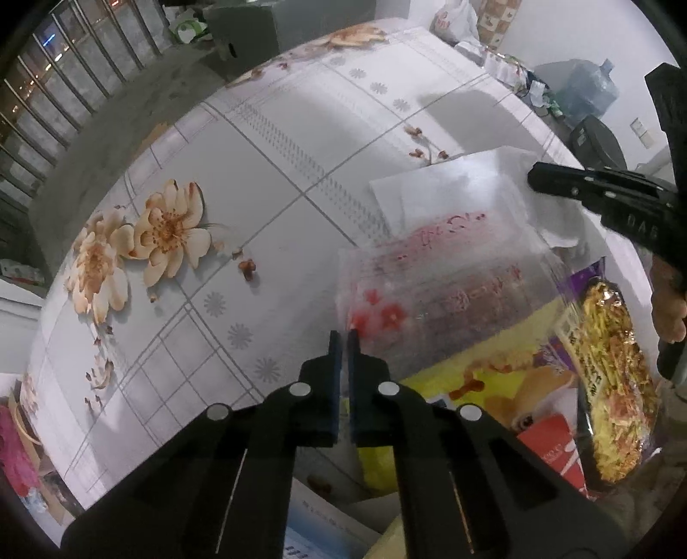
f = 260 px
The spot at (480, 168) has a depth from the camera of 159 mm.
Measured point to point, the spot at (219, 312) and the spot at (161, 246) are 64 mm apart.
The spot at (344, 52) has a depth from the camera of 180 mm.
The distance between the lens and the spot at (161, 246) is 143 mm.
